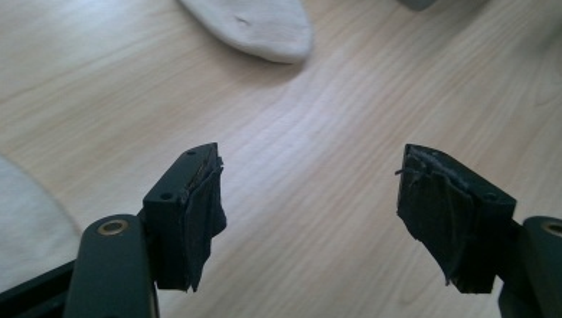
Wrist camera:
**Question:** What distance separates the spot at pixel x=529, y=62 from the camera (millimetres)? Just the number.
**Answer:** 248

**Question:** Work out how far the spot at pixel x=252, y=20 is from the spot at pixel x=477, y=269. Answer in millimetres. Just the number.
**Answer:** 189

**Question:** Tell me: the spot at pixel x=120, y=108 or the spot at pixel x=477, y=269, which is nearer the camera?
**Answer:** spot at pixel x=477, y=269

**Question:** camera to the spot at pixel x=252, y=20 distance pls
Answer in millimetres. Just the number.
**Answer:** 207

